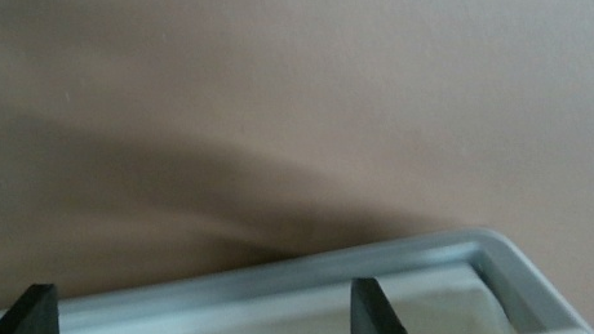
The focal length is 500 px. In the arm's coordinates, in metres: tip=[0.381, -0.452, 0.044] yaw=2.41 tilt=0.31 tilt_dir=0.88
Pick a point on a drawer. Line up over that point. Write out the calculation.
Drawer: pixel (274, 301)
Spot straight below the gripper: (212, 208)
Offset right in the image ≈ 0.025 m
Offset up in the image ≈ -0.029 m
Image right, in the arm's axes = (cos(yaw), sin(yaw)) = (cos(2.41), sin(2.41)) = (-0.744, 0.668)
Image up, in the arm's axes = (-sin(yaw), cos(yaw)) = (-0.668, -0.744)
Move = offset right * image right + offset up * image up = 0.025 * (-0.744, 0.668) + (-0.029) * (-0.668, -0.744) = (0.001, 0.038) m
Goal = tip + move = (0.381, -0.452) + (0.001, 0.038) = (0.382, -0.414) m
Length of the move = sqrt(0.001^2 + 0.038^2) = 0.038 m
Already lined up (within 0.02 m)? 0.038 >= 0.02, so no
